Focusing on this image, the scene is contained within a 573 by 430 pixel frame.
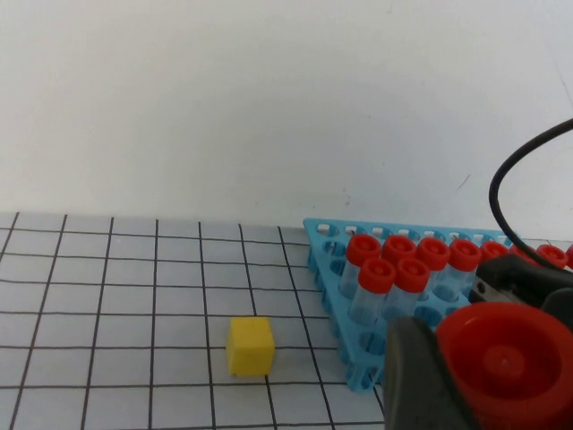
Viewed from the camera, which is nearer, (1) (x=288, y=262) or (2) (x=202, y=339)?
(2) (x=202, y=339)

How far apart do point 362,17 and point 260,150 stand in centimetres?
18.3

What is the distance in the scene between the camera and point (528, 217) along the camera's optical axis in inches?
30.07

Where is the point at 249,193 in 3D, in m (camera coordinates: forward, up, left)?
(0.674, 0.035, 0.049)

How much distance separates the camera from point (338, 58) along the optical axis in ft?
1.953

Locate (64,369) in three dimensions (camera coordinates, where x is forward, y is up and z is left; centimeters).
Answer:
(46.5, -12.5, 18.9)

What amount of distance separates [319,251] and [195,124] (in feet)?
0.651

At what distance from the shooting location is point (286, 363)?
1.707 feet

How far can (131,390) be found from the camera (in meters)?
0.460

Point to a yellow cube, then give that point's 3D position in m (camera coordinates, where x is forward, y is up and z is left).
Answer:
(249,345), at (0.479, -0.109, 0.035)

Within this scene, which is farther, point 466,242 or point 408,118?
point 408,118

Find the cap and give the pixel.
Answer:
(506, 363)

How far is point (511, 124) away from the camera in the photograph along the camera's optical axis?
2.220 ft

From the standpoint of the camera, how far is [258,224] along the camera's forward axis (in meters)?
0.707

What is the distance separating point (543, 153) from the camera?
70.8 centimetres

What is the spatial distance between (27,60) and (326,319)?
15.76 inches

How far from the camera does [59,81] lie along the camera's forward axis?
560mm

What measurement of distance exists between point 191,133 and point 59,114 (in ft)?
0.450

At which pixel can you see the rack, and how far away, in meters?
(336,296), 0.538 meters

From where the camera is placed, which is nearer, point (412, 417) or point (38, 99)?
point (412, 417)
